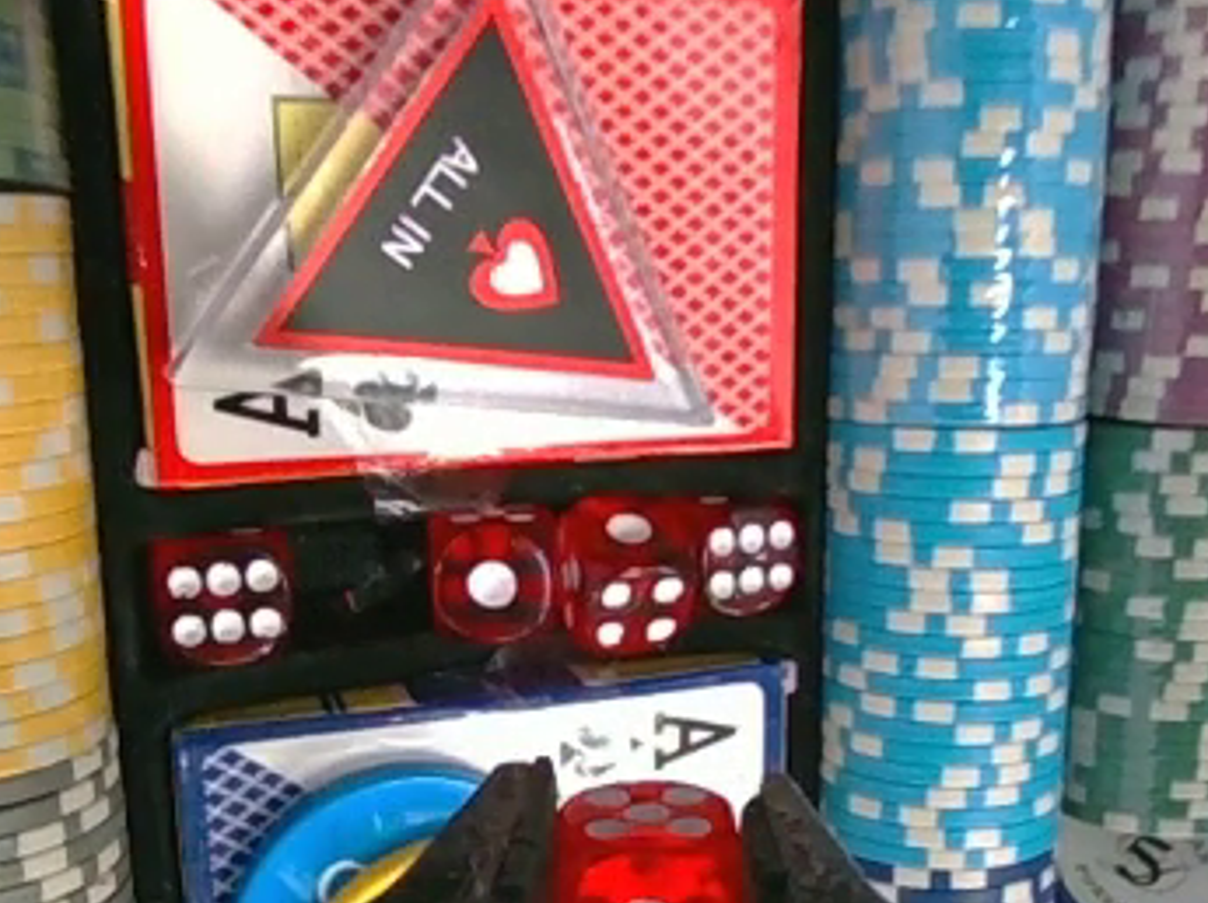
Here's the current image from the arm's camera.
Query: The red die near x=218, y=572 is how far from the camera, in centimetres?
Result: It's about 20.0 cm away.
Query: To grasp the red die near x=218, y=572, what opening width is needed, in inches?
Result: My estimate is 0.7 in.
